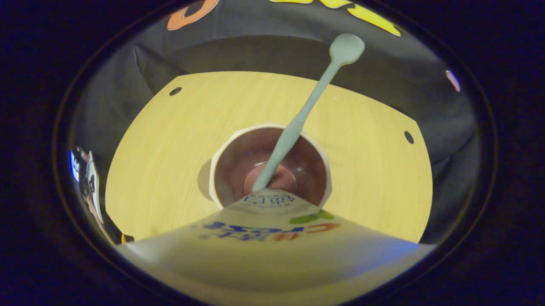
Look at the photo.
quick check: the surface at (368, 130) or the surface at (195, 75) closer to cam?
The surface at (368, 130) is closer.

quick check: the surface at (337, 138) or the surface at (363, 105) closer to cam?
The surface at (337, 138) is closer.

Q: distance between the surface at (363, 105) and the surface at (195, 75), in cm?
About 64.0 cm apart.

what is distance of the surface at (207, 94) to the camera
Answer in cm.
Depth: 33.5 cm.

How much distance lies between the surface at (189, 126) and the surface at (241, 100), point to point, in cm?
About 15.1 cm.

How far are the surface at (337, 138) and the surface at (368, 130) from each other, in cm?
It comes to 11.2 cm.

